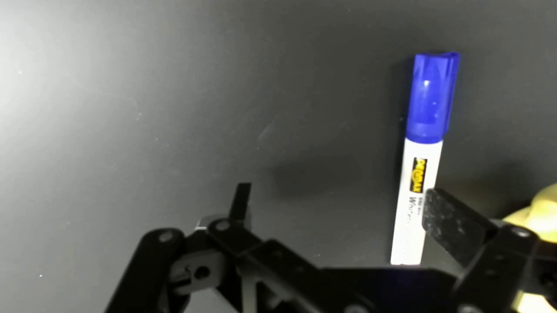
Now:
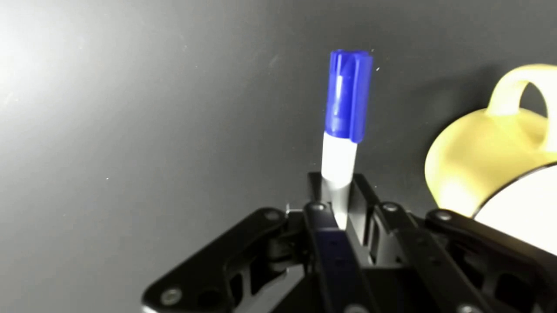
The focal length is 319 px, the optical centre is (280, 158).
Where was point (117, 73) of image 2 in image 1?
[42, 149]
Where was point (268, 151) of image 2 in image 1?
hidden
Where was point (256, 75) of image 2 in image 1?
[242, 151]
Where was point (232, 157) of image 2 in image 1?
hidden
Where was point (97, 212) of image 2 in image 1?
out of view
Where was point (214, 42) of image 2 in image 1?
[180, 109]
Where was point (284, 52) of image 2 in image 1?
[280, 122]
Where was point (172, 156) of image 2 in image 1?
[129, 249]
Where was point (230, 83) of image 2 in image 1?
[205, 161]
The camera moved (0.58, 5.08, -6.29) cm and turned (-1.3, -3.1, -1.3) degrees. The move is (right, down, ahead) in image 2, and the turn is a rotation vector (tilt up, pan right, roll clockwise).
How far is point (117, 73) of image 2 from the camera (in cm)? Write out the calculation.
Same point in image 1: (42, 149)
Lens distortion: small
With the camera's turn undone = (42, 149) rotated by (1.3, 3.1, 1.3) degrees = (68, 137)
Disparity in y = 137 - 73 = 64 px
Pixels from centre = 137 - 158 = -21 px
Depth = (focal length × move down - pixels from centre × move ahead) / disparity = (319 × 5.08 - (-21) × (-6.29)) / 64 = (1620.52 - 132.09) / 64 = 1488.43 / 64 = 23.3 cm
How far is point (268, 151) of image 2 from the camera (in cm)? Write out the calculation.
Same point in image 1: hidden, so can't triangulate
Depth by eye ≈ 25.5 cm
